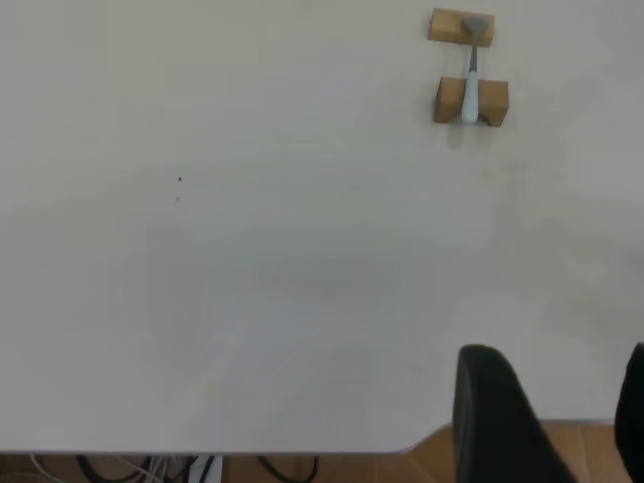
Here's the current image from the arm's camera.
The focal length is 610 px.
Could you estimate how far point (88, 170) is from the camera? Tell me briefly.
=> Close to 55.0 centimetres.
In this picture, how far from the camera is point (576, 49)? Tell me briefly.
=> Looks like 59.5 centimetres.
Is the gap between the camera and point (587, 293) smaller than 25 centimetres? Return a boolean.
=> False
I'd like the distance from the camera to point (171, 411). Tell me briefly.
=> Depth: 46.2 centimetres.
